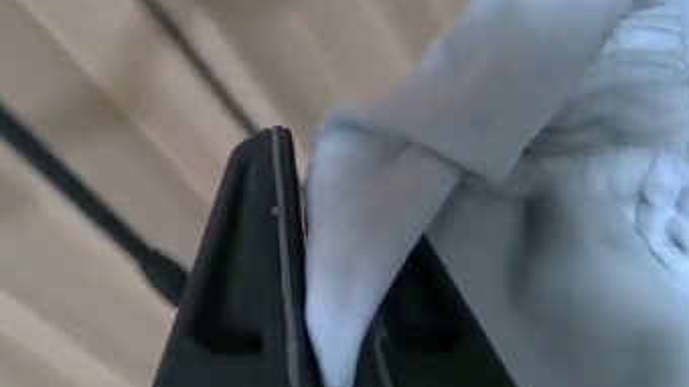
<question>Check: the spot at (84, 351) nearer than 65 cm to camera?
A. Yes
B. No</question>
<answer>B. No</answer>
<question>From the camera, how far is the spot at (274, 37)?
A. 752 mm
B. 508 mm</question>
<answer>A. 752 mm</answer>
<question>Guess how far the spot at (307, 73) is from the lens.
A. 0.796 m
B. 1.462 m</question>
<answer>A. 0.796 m</answer>
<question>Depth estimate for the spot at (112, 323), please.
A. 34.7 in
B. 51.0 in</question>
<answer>A. 34.7 in</answer>
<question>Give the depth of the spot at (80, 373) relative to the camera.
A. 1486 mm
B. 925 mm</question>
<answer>B. 925 mm</answer>
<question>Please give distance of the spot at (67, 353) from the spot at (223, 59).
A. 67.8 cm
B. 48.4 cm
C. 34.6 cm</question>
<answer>B. 48.4 cm</answer>
